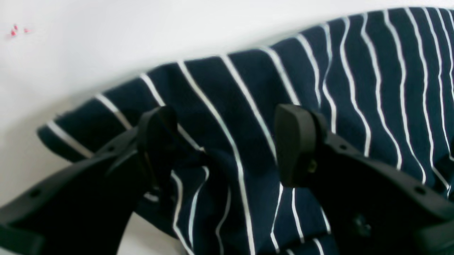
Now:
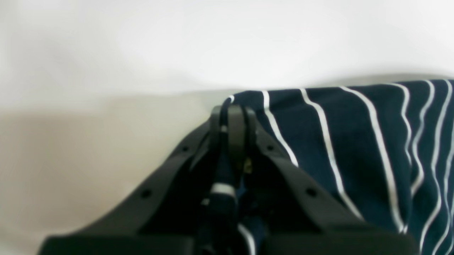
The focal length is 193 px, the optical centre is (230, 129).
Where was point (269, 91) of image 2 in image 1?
[184, 72]
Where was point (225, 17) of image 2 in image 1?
[129, 19]
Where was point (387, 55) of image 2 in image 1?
[288, 11]
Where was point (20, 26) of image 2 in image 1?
out of view
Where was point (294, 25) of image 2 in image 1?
[193, 8]
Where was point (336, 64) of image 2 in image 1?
[240, 32]
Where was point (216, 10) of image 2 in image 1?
[120, 16]
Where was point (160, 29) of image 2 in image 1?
[77, 45]
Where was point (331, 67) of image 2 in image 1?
[236, 36]
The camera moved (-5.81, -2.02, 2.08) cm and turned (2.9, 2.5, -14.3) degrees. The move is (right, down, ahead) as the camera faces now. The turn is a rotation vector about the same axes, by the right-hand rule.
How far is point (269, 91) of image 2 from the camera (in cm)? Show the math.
Match in image 1: (184, 72)
Lens distortion: small
With the camera's turn undone = (184, 72) rotated by (-2.9, -2.5, 14.3) degrees = (190, 71)
Parallax in x = 190 − 269 = -79 px
Pixels from centre = 190 − 230 = -40 px
Depth = (focal length × move right − pixels from centre × move ahead) ÷ parallax = (193 × (-5.81) − (-40) × 2.08) ÷ (-79) = (-1121.33 − (-83.2)) ÷ (-79) = -1038.13 ÷ (-79) = 13.1 cm
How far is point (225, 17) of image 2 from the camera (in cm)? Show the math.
Match in image 1: (129, 19)
Lens distortion: small
With the camera's turn undone = (129, 19) rotated by (-2.9, -2.5, 14.3) degrees = (151, 7)
Parallax in x = 151 − 225 = -74 px
Pixels from centre = 151 − 230 = -79 px
Depth = (focal length × move right − pixels from centre × move ahead) ÷ parallax = (193 × (-5.81) − (-79) × 2.08) ÷ (-74) = (-1121.33 − (-164.32)) ÷ (-74) = -957.01 ÷ (-74) = 12.9 cm
